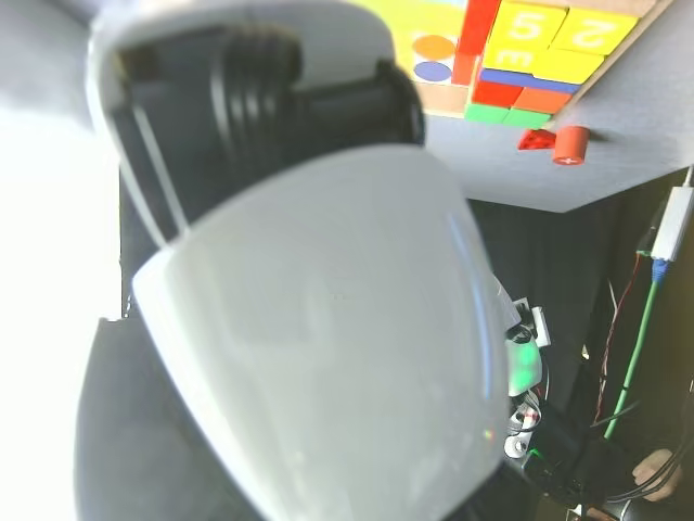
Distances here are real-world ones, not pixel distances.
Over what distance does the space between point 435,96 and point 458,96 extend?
0.02 meters

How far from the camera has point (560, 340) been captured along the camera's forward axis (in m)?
0.88

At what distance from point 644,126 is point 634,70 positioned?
9.2 cm

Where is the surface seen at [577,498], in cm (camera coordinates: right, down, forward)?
(18.9, 18.2, 27.2)

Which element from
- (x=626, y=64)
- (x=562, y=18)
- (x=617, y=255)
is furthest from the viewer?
(x=617, y=255)

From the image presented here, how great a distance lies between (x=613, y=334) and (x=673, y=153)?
763mm

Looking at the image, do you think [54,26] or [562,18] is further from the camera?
[54,26]

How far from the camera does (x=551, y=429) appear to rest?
0.910 ft

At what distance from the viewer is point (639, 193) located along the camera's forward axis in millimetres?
822

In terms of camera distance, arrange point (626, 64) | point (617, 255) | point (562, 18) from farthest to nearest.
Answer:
point (617, 255)
point (626, 64)
point (562, 18)

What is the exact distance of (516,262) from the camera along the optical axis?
0.86m

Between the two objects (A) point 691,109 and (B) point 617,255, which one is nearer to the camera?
(A) point 691,109

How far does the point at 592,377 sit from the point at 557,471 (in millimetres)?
804

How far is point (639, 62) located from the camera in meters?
0.21

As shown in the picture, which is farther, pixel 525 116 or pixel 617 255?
pixel 617 255

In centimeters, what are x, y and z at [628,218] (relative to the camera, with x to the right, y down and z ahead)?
(71.2, -15.5, 84.8)

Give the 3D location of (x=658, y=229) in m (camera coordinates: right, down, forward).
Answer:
(0.357, -0.058, 0.379)

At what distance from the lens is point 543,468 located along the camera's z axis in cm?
27.2

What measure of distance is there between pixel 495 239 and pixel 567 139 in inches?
22.21

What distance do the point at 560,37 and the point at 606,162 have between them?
0.29 m

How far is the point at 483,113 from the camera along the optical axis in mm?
255

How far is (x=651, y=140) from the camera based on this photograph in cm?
30.6

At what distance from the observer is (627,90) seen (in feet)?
0.80
